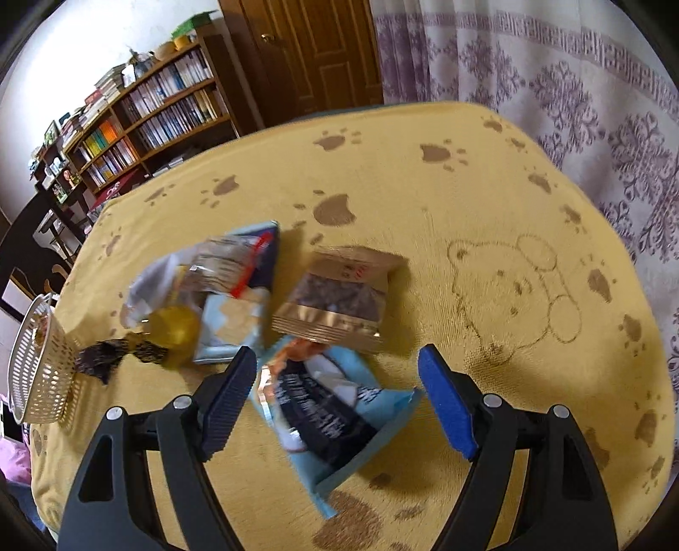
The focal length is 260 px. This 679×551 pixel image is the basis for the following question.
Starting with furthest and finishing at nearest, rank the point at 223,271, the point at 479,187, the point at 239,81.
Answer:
the point at 239,81, the point at 479,187, the point at 223,271

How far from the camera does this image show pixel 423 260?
0.593ft

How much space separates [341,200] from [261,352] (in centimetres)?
15.1

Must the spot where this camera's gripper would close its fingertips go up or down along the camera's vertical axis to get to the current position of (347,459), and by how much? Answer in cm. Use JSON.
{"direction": "down", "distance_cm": 3.5}

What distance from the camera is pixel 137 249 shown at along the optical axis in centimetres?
26.8

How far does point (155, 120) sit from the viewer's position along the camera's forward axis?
1116 millimetres

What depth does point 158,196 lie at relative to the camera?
0.333 meters

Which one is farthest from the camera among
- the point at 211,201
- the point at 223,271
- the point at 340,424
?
the point at 211,201

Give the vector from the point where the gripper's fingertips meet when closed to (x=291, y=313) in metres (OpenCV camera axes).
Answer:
(-0.029, -0.016, 0.025)

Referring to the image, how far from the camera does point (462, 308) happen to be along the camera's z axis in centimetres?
15.5

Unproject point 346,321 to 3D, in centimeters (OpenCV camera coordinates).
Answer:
(0.5, 2.4, 14.6)

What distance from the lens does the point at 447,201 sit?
0.208 meters

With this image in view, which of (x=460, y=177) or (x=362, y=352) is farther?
(x=460, y=177)

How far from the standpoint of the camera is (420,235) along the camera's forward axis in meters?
0.193

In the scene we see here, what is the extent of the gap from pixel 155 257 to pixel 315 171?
0.683 feet

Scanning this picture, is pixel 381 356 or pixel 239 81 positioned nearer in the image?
pixel 381 356

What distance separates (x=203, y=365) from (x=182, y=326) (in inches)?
1.30

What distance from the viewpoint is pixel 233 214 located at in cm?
25.6

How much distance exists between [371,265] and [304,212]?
100mm

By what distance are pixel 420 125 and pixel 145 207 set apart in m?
0.428

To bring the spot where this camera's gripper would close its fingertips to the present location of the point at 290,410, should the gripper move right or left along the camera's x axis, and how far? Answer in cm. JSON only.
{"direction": "left", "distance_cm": 2.3}

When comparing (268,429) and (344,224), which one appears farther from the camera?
(344,224)

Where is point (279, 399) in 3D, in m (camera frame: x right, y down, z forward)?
(-0.028, 0.058, 0.114)

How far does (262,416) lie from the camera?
0.141 m

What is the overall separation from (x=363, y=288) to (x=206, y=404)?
11.0cm

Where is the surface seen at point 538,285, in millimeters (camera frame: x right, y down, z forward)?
(146, 4, 149)

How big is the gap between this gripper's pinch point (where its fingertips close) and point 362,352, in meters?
0.026
